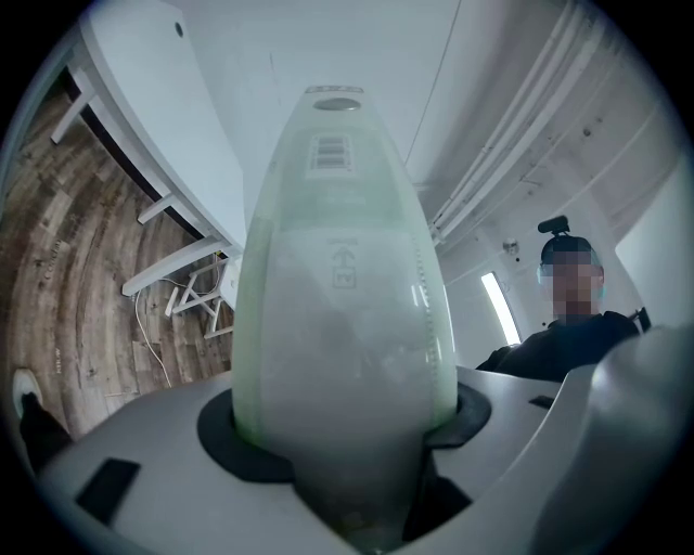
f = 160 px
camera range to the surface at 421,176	1556mm
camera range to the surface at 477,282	2088mm
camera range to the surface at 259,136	750mm
